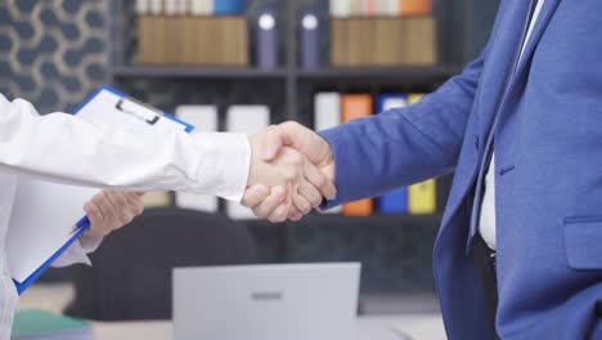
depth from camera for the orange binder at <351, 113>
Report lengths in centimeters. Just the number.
294.4

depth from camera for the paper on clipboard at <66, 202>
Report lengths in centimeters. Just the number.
160.1

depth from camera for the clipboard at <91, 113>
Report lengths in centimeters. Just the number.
160.6

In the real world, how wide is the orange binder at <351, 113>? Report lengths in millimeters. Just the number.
72

